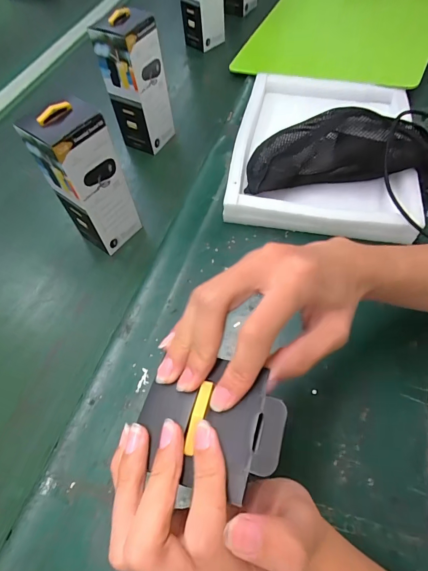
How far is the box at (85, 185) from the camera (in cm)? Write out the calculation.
Opposite edges: (46, 105), (129, 239)
Physical span ≈ 21.6 cm
Apparent span = √((129 - 46)² + (239 - 105)²) = 158 px
Focal length ≈ 340 px
Depth = focal length × physical span / apparent span = 340 × 21.6 / 158 = 46.5 cm
